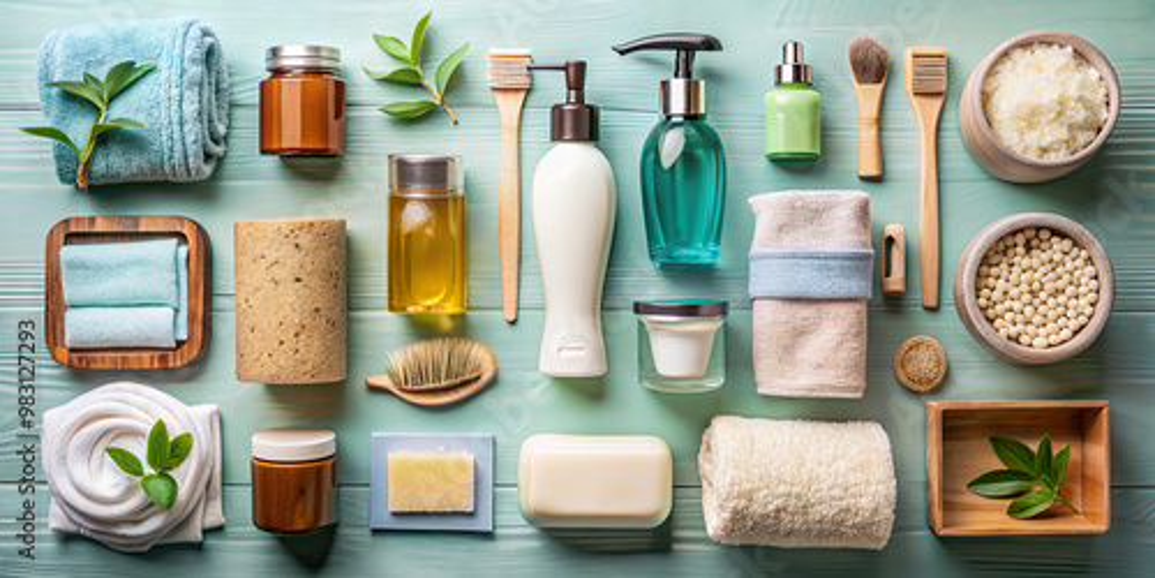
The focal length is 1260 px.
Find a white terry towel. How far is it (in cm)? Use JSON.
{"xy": [811, 320], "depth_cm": 83.3}
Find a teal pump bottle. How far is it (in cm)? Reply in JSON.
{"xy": [682, 162], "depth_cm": 83.9}
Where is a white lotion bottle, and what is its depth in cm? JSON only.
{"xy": [574, 234], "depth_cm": 84.1}
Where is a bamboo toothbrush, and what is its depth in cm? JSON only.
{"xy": [511, 190], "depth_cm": 87.6}
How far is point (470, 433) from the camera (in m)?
0.885
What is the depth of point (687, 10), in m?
0.874
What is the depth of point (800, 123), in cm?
85.0
